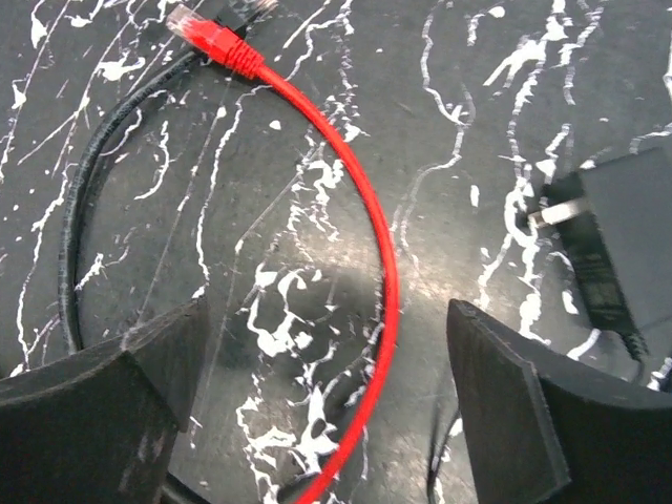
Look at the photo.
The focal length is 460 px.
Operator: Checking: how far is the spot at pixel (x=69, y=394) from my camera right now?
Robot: Close to 7.6 centimetres.
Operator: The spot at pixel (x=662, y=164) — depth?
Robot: Close to 19.2 centimetres.
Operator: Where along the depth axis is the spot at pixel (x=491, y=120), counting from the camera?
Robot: The camera is 22.3 centimetres from the spot at pixel (x=491, y=120).
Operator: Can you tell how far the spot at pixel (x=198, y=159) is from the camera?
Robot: Depth: 22.0 centimetres.
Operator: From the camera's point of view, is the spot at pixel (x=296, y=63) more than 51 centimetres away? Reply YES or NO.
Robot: NO
